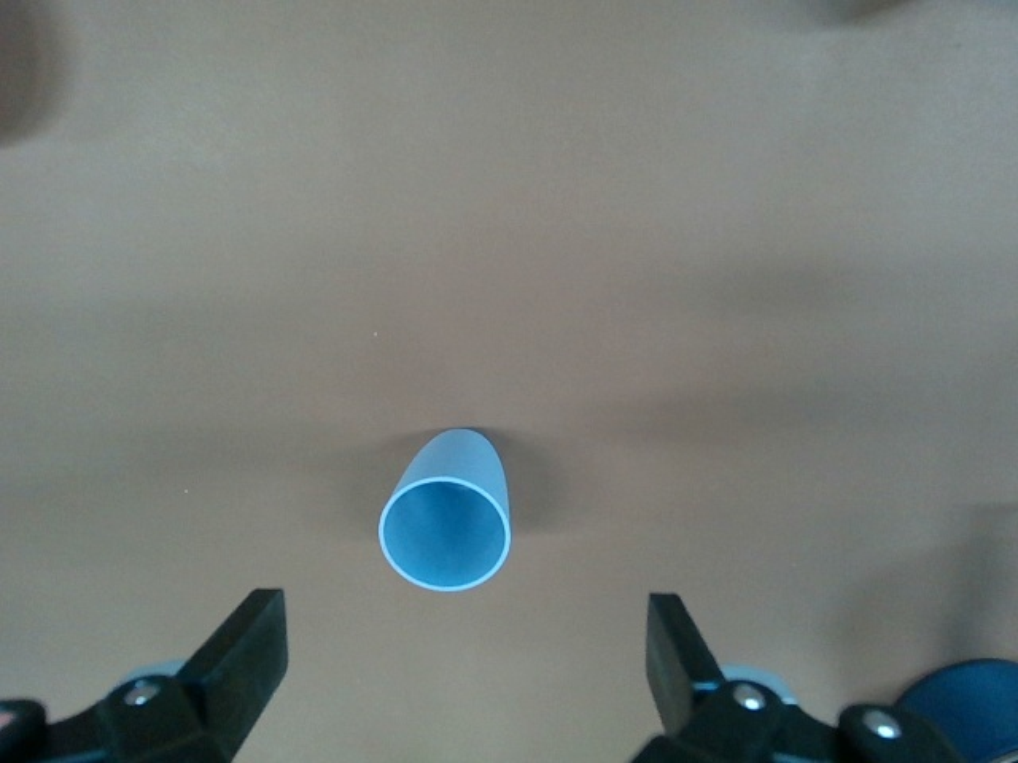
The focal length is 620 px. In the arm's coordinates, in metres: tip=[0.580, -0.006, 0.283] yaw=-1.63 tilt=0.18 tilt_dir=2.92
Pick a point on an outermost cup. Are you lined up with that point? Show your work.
Outermost cup: pixel (442, 525)
Where the gripper would land: (504, 351)
Gap right in the picture: about -0.044 m
Gap up in the picture: about -0.116 m
Picture right, in the arm's axes = (cos(yaw), sin(yaw)) = (cos(-1.63), sin(-1.63)) = (-0.059, -0.998)
Picture up, in the arm's axes = (-sin(yaw), cos(yaw)) = (0.998, -0.059)
Move = gap right * picture right + gap up * picture up = -0.044 * (-0.059, -0.998) + (-0.116) * (0.998, -0.059) = (-0.113, 0.051) m
Target = tip + move = (0.580, -0.006) + (-0.113, 0.051) = (0.467, 0.045) m
Distance to move = sqrt((-0.113)^2 + 0.051^2) = 0.124 m
Lined up (within 0.02 m)? 0.124 >= 0.02, so no
